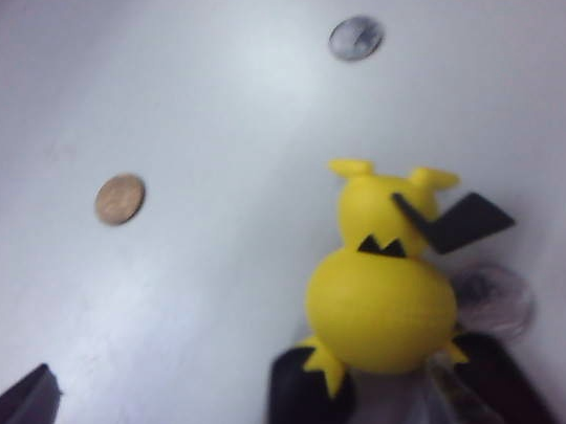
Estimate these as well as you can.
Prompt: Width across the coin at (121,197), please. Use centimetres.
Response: 2.0 cm.

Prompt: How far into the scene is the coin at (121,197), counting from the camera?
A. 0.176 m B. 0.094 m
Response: A

